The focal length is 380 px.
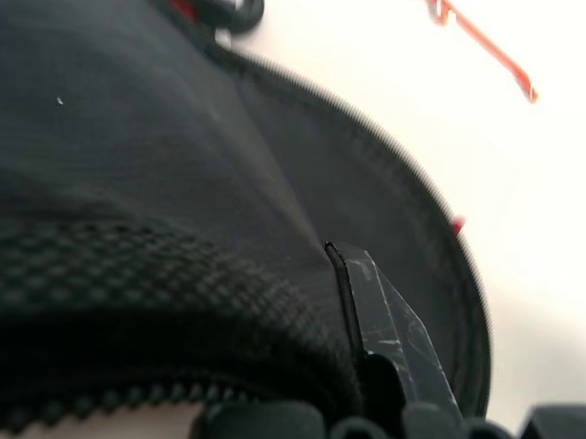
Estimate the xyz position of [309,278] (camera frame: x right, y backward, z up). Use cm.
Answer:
(0.3, -7.3, -1.1)

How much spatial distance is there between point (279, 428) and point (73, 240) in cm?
4.3

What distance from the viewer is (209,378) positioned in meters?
0.066

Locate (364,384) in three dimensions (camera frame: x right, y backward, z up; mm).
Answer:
(12, -63, -28)

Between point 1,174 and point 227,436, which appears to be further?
point 1,174

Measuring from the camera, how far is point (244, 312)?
0.228ft

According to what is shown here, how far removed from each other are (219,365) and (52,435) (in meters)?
0.026

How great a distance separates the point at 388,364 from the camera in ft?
0.200

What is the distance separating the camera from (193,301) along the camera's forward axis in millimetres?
64

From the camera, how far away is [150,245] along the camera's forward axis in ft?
0.219

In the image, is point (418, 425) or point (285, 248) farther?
point (285, 248)

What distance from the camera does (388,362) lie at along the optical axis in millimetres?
61

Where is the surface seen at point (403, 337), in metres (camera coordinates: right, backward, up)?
(0.019, -0.066, -0.021)

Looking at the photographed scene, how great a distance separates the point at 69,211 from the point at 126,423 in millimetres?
39

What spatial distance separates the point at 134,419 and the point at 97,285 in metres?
0.024

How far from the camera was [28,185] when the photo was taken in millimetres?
72

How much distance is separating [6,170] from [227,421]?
0.065m

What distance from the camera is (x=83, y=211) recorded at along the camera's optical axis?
72mm

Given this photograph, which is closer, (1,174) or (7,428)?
(7,428)

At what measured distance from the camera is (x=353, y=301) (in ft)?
0.229

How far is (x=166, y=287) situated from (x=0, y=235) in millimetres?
25
